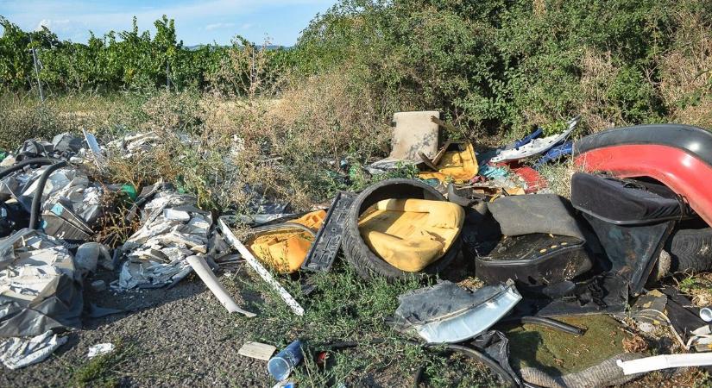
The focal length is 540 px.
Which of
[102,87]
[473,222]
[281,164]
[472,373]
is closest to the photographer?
[472,373]

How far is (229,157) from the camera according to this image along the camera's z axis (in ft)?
19.2

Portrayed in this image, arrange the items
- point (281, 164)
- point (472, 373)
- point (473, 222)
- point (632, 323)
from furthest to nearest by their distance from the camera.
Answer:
point (281, 164) > point (473, 222) > point (632, 323) > point (472, 373)

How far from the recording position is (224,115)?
6.50 m

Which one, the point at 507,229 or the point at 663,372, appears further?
the point at 507,229

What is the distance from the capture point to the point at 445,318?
11.1 ft

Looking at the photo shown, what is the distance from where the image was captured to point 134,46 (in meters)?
19.2

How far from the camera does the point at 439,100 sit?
872 cm

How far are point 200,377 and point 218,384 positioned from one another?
0.47 feet

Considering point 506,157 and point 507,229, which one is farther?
point 506,157

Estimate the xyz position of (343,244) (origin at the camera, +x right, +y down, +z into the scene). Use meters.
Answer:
(-0.10, 0.39, 4.13)

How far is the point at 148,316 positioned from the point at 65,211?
1.81 meters

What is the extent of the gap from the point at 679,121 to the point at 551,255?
13.6 ft

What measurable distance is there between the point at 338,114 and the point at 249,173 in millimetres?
2498

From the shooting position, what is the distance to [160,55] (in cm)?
1884

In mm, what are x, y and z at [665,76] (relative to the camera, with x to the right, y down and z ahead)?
(4133, -1571, 7195)

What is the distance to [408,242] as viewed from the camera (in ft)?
13.0

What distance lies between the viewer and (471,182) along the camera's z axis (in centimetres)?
657

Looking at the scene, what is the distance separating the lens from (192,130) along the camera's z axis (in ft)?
20.7

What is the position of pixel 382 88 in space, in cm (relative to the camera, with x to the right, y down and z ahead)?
(43, -169, 863)

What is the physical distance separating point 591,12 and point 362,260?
548 cm

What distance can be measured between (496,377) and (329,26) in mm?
8032

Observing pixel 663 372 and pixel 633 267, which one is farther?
pixel 633 267
